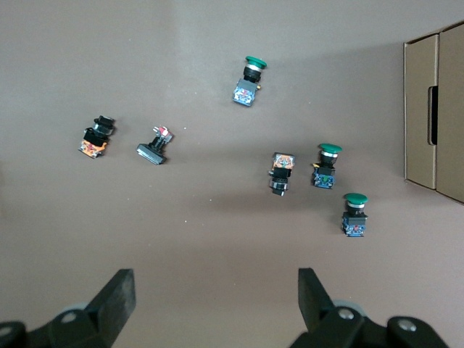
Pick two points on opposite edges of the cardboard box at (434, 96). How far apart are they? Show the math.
Actual size ≈ 23.3 cm
Endpoints: (434, 32), (434, 188)
Apparent size = 188 − 32 = 156 px
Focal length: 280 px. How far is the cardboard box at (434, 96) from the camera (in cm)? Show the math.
Distance = focal length × actual size ÷ apparent size = 280 × 23.3 ÷ 156 = 41.8 cm
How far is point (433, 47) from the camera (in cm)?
40.5
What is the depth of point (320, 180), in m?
0.50
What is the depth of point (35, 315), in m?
0.62
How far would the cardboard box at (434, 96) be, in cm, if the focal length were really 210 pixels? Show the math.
Distance = focal length × actual size ÷ apparent size = 210 × 23.3 ÷ 156 = 31.4 cm
